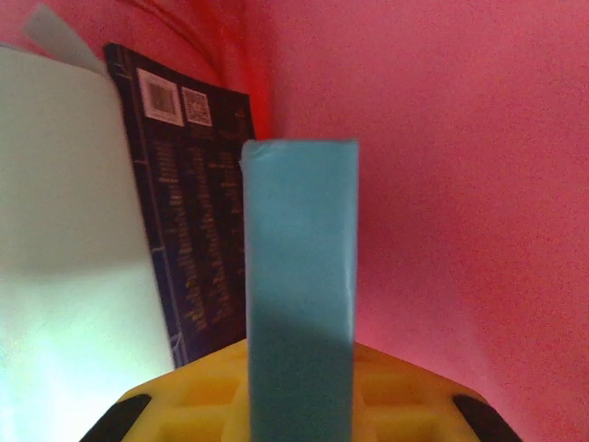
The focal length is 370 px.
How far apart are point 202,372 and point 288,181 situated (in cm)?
4.3

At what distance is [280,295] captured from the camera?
5.8 cm

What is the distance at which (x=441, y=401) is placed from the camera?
6.1 cm

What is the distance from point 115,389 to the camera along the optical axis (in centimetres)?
15.6

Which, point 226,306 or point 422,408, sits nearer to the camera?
point 422,408

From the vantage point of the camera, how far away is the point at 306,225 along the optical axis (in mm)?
57

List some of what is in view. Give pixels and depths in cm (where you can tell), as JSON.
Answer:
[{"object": "dark book", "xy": [193, 220]}, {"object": "blue book", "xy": [299, 250], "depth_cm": 5.7}]

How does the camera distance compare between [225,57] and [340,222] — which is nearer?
[340,222]

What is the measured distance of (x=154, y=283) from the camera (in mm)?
183

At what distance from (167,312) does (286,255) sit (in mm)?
152

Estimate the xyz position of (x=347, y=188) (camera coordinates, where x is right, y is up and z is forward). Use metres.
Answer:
(0.008, 0.005, 0.056)

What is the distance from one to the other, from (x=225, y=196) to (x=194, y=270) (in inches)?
2.63

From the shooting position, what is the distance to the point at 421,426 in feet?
0.192

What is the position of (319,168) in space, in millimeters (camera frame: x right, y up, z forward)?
(4, 8, 55)

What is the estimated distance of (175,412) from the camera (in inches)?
2.32

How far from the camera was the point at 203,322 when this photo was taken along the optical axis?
0.215 metres

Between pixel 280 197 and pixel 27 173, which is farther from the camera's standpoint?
pixel 27 173

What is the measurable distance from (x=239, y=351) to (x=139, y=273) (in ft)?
0.368
